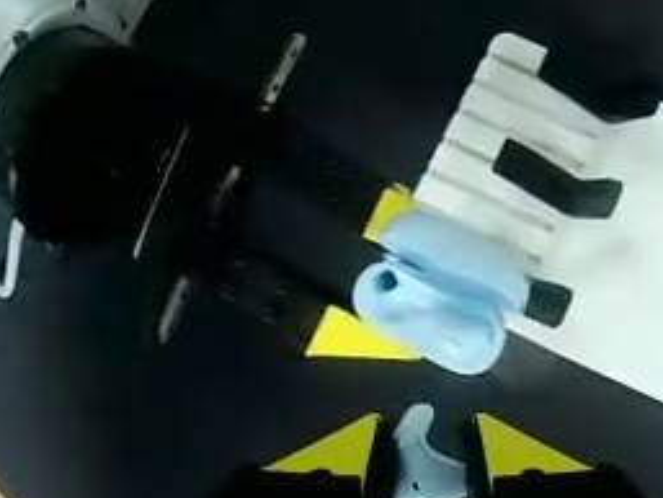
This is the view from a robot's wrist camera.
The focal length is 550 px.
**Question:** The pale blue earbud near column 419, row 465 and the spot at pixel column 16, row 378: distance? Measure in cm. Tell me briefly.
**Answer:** Straight line: 39.7 centimeters.

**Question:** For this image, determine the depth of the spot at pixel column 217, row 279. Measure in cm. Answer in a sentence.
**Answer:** I'd say 20.0 centimeters.

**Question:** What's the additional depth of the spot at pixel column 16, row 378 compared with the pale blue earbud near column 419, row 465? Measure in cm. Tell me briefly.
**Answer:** Roughly 27.8 centimeters farther from the camera.

